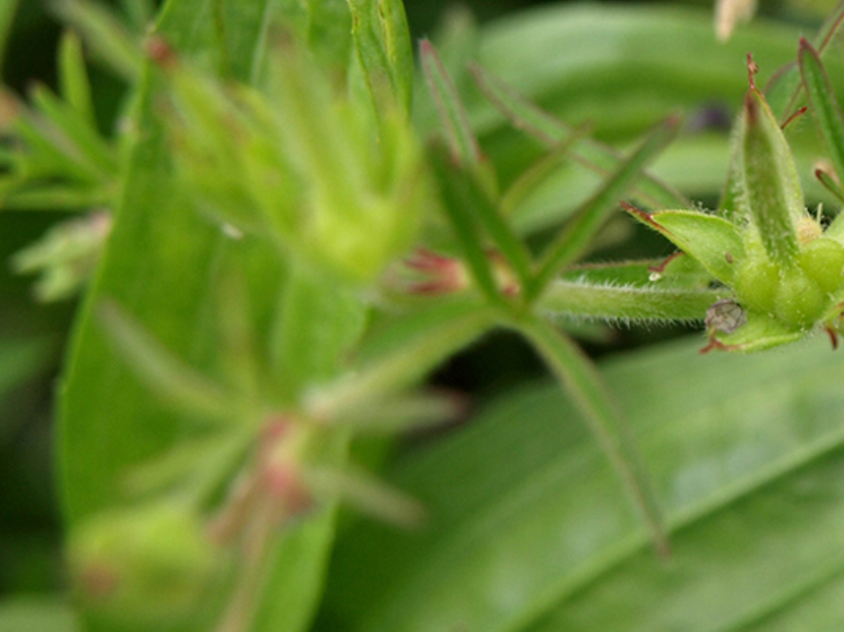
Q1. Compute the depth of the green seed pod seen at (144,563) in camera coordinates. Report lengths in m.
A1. 0.069m

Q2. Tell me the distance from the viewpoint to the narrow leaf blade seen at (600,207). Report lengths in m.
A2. 0.079m

